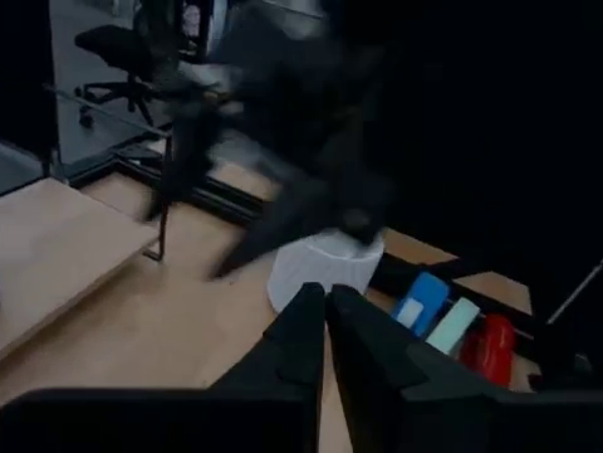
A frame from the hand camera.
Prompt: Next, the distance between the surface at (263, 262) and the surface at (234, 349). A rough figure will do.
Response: ~0.16m

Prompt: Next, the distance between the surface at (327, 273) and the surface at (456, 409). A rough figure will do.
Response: ~0.42m

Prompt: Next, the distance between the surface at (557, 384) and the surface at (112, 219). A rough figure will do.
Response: ~0.61m

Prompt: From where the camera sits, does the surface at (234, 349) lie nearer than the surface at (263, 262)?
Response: yes

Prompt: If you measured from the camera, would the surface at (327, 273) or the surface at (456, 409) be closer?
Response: the surface at (456, 409)

